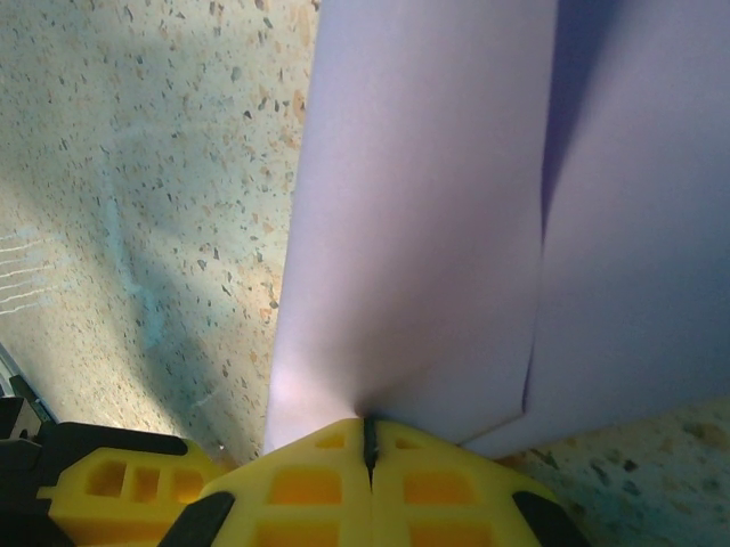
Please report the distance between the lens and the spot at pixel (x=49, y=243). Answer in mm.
234 millimeters
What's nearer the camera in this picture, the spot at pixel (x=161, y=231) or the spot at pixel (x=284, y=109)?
the spot at pixel (x=284, y=109)
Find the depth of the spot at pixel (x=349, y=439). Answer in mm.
79 millimeters
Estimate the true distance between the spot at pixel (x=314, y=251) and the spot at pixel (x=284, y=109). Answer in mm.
27 millimeters
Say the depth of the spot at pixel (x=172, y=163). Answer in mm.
119 millimeters
